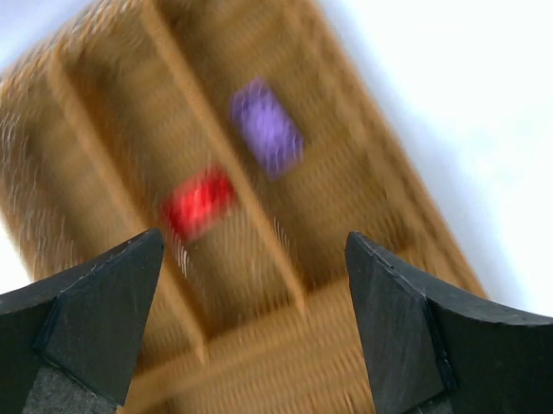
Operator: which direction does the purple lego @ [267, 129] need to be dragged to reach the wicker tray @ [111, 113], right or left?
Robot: Left.
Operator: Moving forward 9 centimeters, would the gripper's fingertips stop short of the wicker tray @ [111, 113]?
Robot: Yep.
